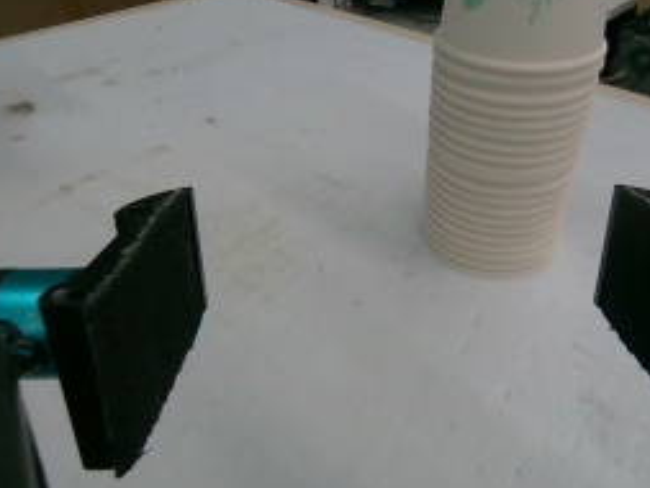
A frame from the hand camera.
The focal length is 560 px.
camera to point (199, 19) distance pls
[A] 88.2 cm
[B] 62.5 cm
B
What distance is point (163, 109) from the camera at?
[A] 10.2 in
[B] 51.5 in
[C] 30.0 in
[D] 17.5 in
D
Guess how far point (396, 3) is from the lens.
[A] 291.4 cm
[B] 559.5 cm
A
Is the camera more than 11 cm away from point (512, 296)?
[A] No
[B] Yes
B
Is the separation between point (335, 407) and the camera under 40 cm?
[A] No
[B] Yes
B
